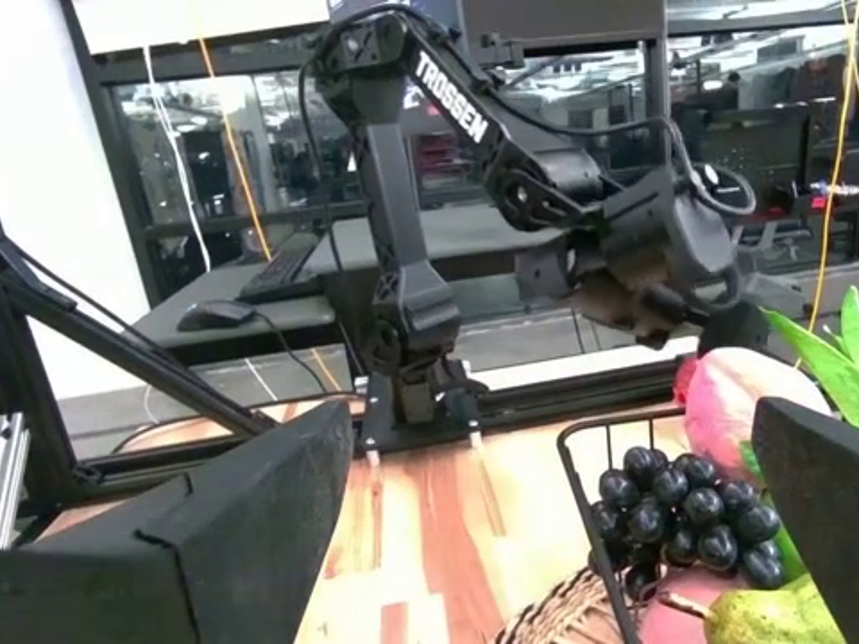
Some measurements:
| TCP lateral offset to the dark fruit at (616, 485) | 5.8 cm right |
| the dark fruit at (616, 485) up/down offset (gripper frame) | 17.0 cm down |
| the dark fruit at (616, 485) distance to camera | 36.5 cm |
